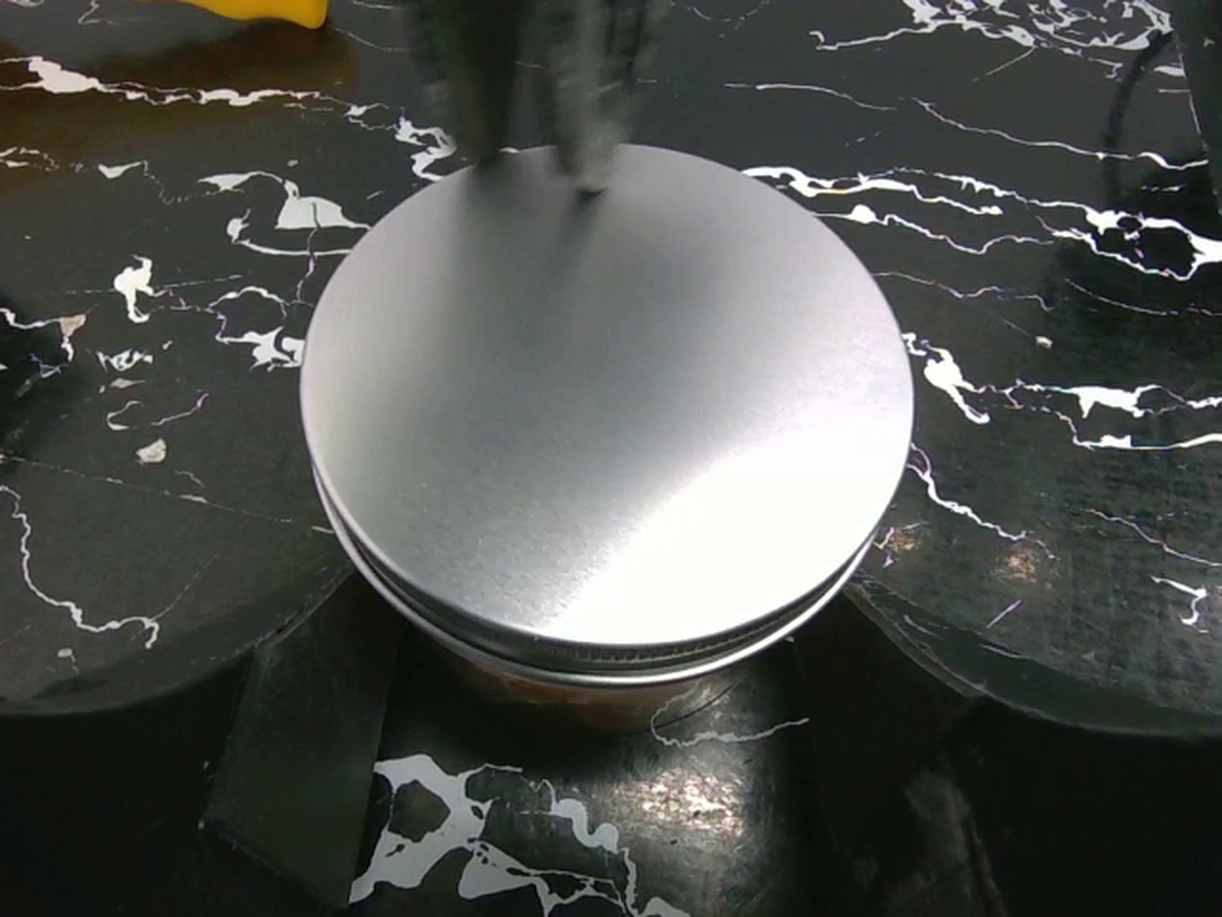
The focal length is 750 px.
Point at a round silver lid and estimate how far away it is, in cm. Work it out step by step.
Location: (608, 421)
Edges: (302, 400), (911, 400)
Size in the image = 911 − 302 = 609 px
Physical size ≈ 7.9 cm
Depth = focal length × physical size / size in the image = 750 × 7.9 / 609 = 9.7 cm
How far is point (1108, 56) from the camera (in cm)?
25.0
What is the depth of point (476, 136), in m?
0.111
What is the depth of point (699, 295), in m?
0.104
